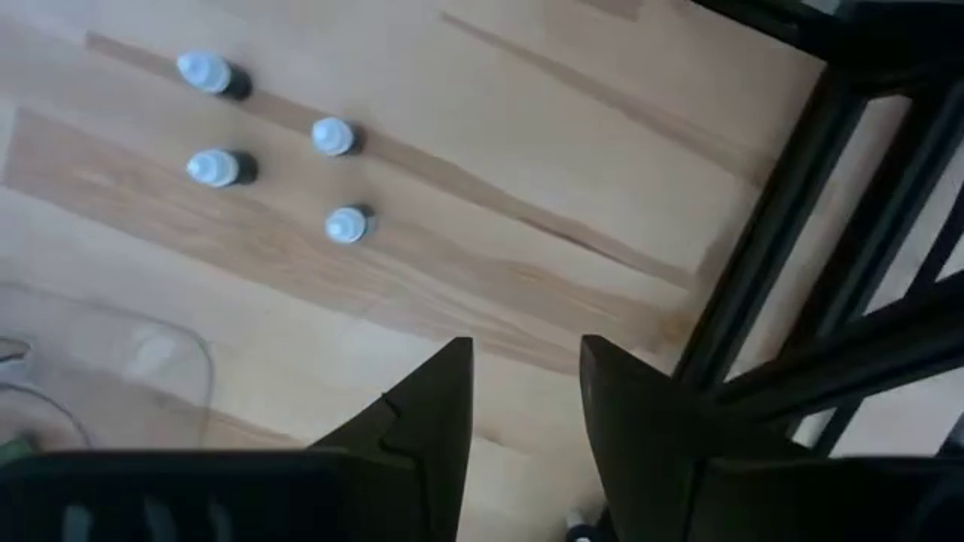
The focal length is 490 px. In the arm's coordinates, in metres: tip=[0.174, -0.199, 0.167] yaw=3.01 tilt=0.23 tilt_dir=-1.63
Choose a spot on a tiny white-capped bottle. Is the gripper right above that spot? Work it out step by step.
Tiny white-capped bottle: pixel (350, 223)
Where the gripper would land: (510, 272)
Gap right in the image ~ -0.081 m
Gap up in the image ~ 0.030 m
Image right, in the arm's axes = (cos(yaw), sin(yaw)) = (cos(3.01), sin(3.01)) = (-0.991, 0.131)
Image up, in the arm's axes = (-sin(yaw), cos(yaw)) = (-0.131, -0.991)
Move = gap right * image right + gap up * image up = -0.081 * (-0.991, 0.131) + 0.030 * (-0.131, -0.991) = (0.076, -0.040) m
Goal = tip + move = (0.174, -0.199) + (0.076, -0.040) = (0.250, -0.239) m
Length of the move = sqrt(0.076**2 + (-0.040)**2) = 0.086 m
Lined up (within 0.02 m)? 0.086 >= 0.02, so no
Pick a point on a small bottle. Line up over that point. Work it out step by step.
Small bottle: pixel (222, 167)
Where the gripper would land: (510, 272)
Gap right in the image ~ -0.144 m
Gap up in the image ~ 0.058 m
Image right, in the arm's axes = (cos(yaw), sin(yaw)) = (cos(3.01), sin(3.01)) = (-0.991, 0.131)
Image up, in the arm's axes = (-sin(yaw), cos(yaw)) = (-0.131, -0.991)
Move = gap right * image right + gap up * image up = -0.144 * (-0.991, 0.131) + 0.058 * (-0.131, -0.991) = (0.135, -0.076) m
Goal = tip + move = (0.174, -0.199) + (0.135, -0.076) = (0.309, -0.275) m
Length of the move = sqrt(0.135**2 + (-0.076)**2) = 0.155 m
Lined up already (within 0.02 m)? 0.155 >= 0.02, so no
